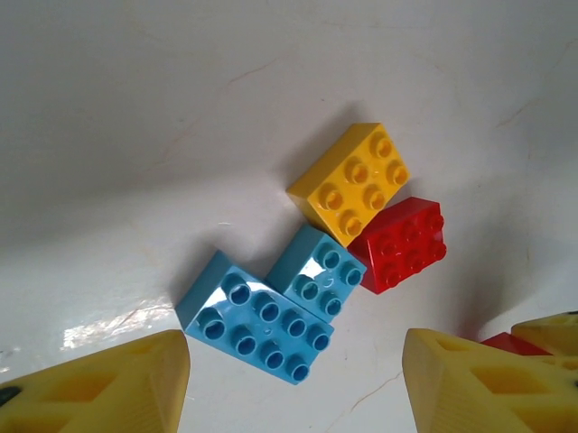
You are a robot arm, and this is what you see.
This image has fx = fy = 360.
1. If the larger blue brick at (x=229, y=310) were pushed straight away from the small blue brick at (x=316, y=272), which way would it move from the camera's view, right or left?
left
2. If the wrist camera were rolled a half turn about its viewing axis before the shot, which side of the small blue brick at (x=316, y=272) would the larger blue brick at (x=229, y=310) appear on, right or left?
right
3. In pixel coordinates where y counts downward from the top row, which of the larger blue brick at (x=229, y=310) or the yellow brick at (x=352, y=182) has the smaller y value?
the yellow brick
